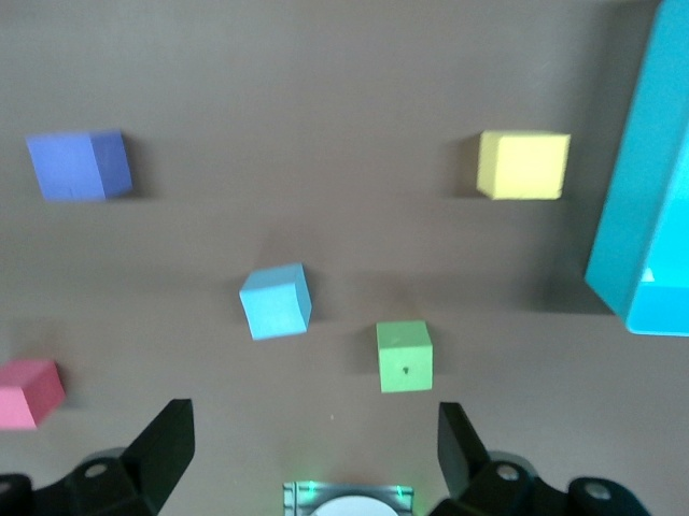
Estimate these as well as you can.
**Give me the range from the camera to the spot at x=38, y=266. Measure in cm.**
50.0 cm

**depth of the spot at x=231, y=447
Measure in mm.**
596 mm

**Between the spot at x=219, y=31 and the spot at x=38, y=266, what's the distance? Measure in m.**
0.353 m

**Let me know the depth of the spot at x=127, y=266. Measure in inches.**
19.6 in

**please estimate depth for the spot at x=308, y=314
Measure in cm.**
48.6 cm

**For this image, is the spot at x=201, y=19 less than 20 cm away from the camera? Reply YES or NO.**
NO

